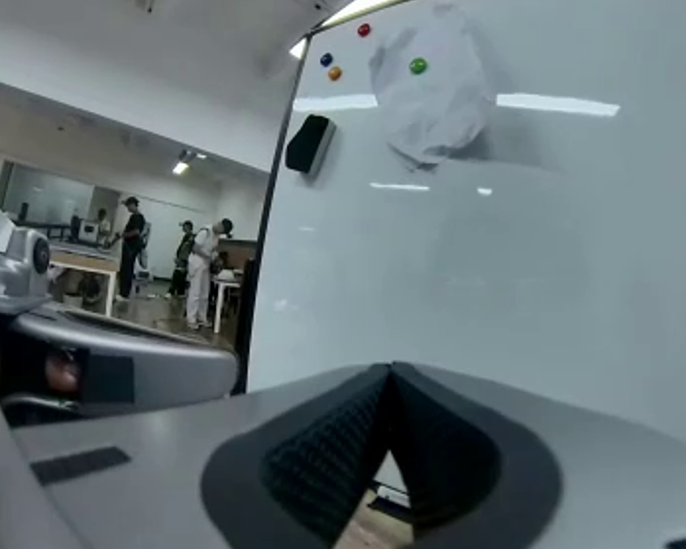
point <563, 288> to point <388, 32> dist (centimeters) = 53.8
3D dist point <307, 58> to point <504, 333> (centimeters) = 68.3
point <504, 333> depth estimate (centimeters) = 33.2
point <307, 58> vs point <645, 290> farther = point <307, 58>
